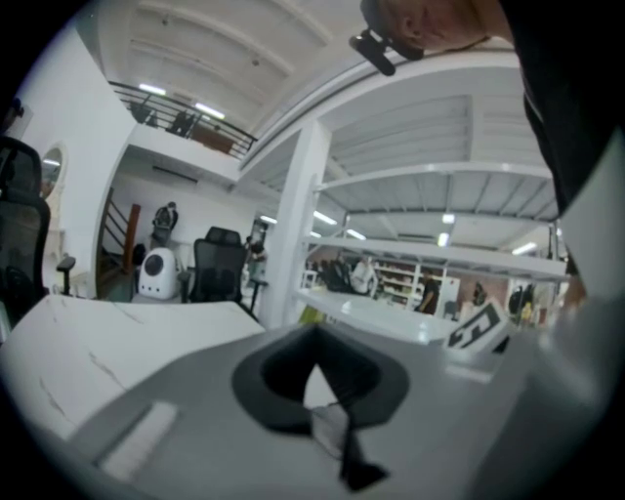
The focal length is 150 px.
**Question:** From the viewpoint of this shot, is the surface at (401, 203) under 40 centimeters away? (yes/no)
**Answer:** No.

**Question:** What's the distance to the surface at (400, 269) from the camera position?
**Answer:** 499.0 centimeters.

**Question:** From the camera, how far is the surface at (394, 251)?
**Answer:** 64.3 centimeters.

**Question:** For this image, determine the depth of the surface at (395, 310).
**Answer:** 97.9 centimeters.

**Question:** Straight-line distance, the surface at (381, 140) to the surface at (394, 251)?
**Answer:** 165.6 centimeters.

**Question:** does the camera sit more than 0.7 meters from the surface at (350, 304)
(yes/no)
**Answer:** Yes.

